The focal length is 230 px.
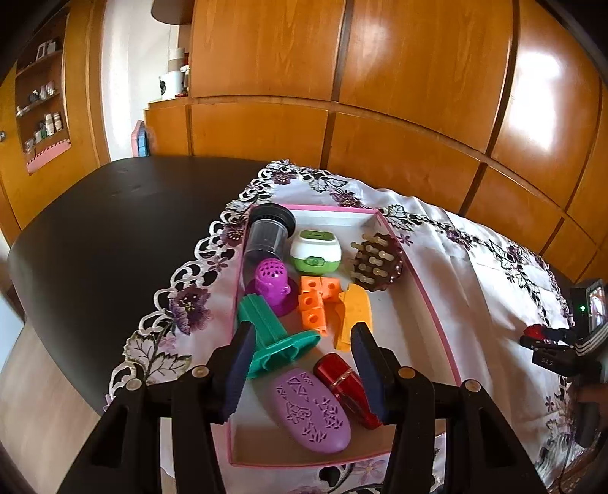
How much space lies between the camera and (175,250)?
11.03 inches

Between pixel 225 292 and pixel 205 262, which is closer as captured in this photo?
pixel 225 292

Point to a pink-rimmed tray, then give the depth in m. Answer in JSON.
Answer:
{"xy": [407, 342], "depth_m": 0.212}

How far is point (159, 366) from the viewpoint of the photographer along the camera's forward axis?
0.169 meters

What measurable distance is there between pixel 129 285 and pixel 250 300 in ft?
0.566

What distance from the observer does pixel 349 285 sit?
224 millimetres

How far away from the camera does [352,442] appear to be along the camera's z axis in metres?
0.142

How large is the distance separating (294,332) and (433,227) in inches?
13.44

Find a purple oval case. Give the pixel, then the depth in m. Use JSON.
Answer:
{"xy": [310, 412], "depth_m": 0.136}

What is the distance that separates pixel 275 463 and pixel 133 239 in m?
0.345

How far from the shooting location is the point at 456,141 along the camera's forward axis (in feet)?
1.290

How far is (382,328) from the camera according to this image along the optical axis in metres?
0.223

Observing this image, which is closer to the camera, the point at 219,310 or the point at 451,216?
the point at 219,310

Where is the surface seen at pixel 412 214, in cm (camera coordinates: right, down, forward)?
(21.4, -10.0, 41.0)

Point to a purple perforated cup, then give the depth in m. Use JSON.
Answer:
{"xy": [271, 283], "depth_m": 0.210}

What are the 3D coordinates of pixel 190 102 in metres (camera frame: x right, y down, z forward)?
(-0.308, -0.451, 0.472)

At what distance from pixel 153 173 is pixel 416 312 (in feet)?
2.037

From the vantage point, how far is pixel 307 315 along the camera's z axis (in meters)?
0.204

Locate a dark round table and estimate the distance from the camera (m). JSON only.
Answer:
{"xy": [114, 228], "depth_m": 0.305}

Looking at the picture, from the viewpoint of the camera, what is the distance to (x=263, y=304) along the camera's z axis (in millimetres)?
192

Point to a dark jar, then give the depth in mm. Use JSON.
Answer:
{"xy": [267, 231], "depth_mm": 245}

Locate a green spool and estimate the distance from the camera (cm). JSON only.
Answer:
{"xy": [265, 327], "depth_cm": 17.6}

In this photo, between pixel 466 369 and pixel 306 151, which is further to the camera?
pixel 306 151
